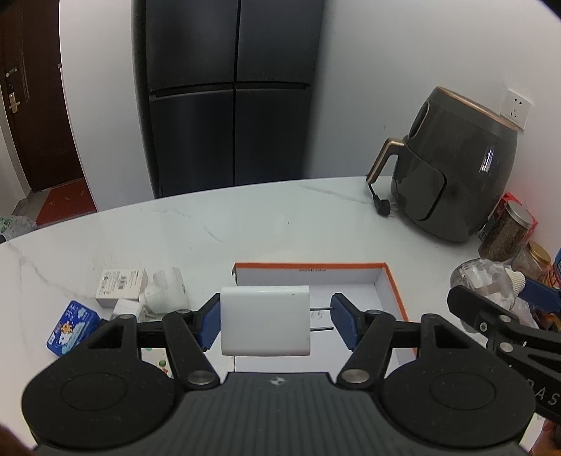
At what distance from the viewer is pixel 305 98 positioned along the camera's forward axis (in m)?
1.175

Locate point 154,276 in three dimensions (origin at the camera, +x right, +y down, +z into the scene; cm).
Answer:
(-16.3, 4.7, 31.3)

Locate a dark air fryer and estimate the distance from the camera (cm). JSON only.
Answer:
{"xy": [452, 175], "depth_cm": 39.0}

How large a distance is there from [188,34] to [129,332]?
1.179 metres

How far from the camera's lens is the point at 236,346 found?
12.4 centimetres

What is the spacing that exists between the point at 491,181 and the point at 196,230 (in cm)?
55.7

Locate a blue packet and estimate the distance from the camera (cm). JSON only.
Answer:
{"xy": [72, 330], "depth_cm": 25.4}

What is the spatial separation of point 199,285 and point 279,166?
115.8cm

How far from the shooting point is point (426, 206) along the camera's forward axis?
0.456 metres

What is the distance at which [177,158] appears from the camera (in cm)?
116.8

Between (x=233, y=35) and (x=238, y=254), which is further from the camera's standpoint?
(x=233, y=35)

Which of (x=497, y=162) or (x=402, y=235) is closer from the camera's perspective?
(x=497, y=162)

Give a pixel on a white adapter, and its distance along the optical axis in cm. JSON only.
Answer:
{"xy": [165, 291], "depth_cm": 30.5}

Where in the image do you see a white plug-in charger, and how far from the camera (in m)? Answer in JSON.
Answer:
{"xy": [265, 324], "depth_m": 0.127}

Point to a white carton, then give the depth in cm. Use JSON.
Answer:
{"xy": [121, 282], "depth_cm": 32.7}

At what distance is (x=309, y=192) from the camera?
56.7cm

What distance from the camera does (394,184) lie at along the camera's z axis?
0.537 m

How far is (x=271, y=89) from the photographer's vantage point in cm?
109.0

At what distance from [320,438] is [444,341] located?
0.213 ft

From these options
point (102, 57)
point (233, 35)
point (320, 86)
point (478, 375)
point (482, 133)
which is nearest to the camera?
point (478, 375)

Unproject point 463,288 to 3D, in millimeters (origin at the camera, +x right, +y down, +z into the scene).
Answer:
(104, 27, 121)

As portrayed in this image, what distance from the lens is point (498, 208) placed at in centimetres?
45.4
